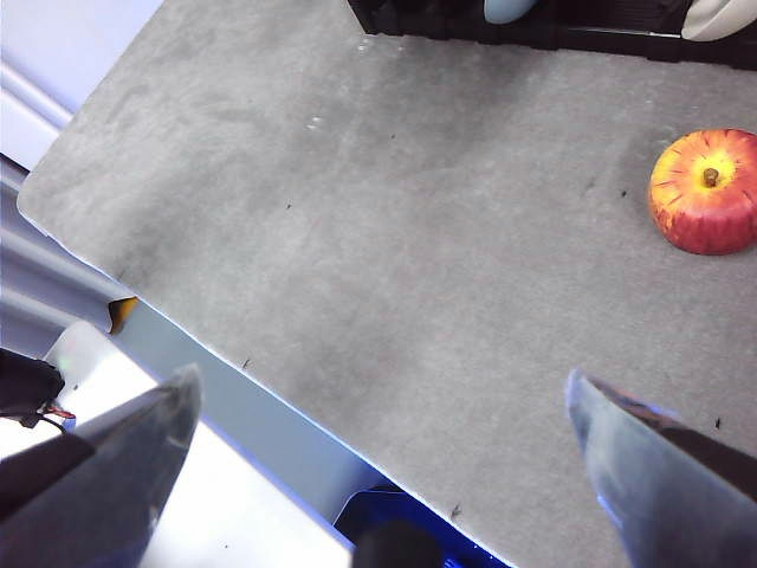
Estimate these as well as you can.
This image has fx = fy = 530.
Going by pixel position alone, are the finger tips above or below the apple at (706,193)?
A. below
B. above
A
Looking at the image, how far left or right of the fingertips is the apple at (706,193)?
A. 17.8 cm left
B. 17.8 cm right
B
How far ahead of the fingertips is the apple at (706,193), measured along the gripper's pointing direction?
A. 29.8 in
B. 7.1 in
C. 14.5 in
B
